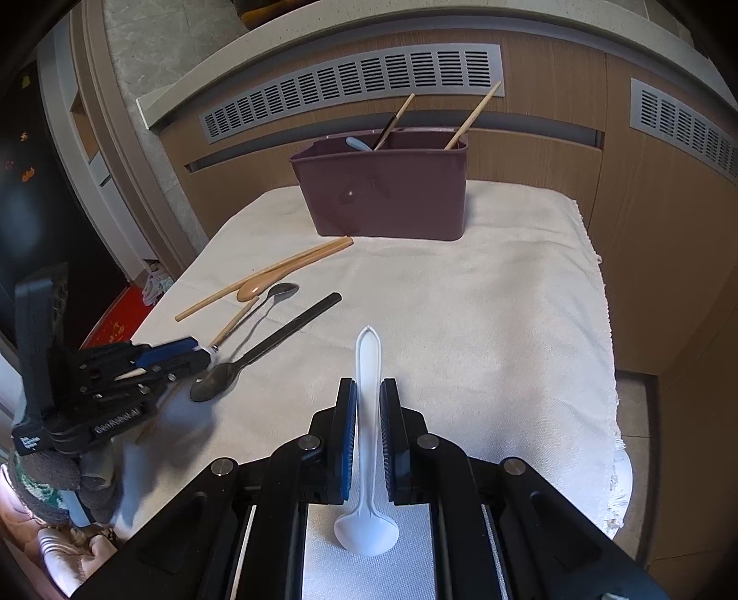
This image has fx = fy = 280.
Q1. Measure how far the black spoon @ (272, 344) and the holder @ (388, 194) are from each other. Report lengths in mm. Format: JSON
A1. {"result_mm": 183}

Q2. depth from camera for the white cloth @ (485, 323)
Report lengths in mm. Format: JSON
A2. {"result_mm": 210}

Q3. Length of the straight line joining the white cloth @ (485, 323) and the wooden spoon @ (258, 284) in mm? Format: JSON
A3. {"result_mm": 232}

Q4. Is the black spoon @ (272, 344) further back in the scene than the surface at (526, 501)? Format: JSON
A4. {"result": true}

